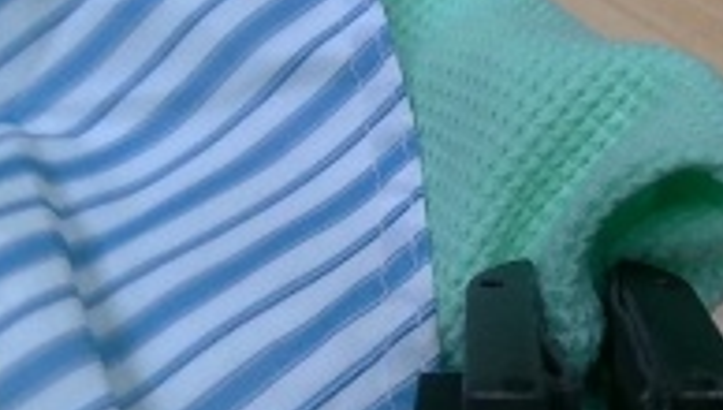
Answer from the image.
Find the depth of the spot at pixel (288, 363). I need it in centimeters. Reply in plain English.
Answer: Roughly 11.2 centimetres from the viewpoint.
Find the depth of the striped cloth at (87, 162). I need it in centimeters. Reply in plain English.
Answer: Roughly 13.8 centimetres from the viewpoint.
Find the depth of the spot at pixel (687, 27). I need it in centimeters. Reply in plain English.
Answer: Roughly 15.3 centimetres from the viewpoint.
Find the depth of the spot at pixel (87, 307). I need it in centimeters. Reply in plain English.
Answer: Roughly 12.0 centimetres from the viewpoint.
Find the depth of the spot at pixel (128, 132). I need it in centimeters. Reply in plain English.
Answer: Roughly 13.9 centimetres from the viewpoint.
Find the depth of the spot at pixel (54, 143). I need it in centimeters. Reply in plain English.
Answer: Roughly 13.9 centimetres from the viewpoint.
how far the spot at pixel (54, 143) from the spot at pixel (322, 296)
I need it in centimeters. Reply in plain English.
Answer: Roughly 5.2 centimetres in a straight line.
